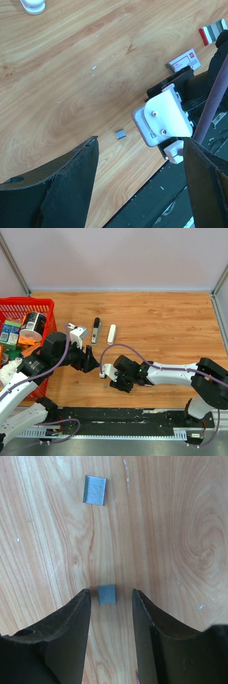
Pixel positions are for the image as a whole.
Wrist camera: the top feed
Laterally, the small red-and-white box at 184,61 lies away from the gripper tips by 8 cm right.
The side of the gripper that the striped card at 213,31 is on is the right.
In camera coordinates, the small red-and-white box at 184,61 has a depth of 40 cm.
